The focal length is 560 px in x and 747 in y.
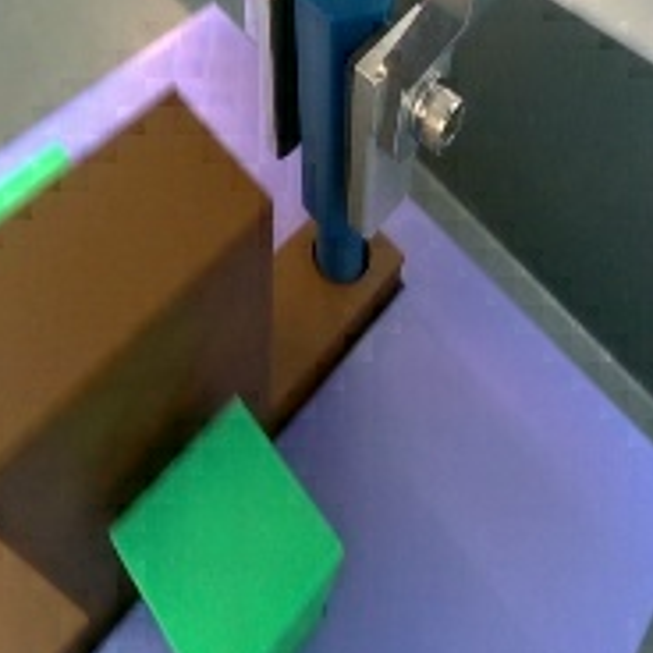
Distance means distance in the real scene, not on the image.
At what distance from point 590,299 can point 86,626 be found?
0.218m

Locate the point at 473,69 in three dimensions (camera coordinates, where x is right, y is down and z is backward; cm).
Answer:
(6.7, -8.8, -24.9)

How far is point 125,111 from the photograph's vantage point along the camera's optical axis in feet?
0.684

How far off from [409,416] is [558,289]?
12.1 centimetres

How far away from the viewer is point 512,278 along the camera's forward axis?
0.854ft

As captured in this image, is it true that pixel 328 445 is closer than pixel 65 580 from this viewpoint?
No

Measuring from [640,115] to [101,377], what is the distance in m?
0.210

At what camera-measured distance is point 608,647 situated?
0.497ft

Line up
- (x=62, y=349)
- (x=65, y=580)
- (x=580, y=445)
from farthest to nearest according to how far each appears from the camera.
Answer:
(x=580, y=445), (x=65, y=580), (x=62, y=349)

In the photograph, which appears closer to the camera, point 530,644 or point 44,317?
point 44,317

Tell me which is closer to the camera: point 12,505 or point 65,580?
point 12,505

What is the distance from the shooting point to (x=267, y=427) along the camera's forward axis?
157mm

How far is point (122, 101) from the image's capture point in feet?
0.689

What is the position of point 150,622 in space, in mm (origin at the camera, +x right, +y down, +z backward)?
(-45, 57, -143)

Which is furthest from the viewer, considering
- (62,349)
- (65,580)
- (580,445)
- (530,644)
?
(580,445)

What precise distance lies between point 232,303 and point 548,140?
0.603 feet

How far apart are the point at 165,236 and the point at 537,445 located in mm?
126

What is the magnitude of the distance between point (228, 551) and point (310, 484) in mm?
59

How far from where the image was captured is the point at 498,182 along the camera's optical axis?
25.9 centimetres

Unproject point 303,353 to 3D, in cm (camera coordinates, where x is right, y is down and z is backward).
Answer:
(-0.7, 0.6, -16.6)

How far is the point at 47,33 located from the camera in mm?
297

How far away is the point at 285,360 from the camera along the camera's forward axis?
0.540 feet

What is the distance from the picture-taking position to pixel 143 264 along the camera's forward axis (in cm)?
9.1
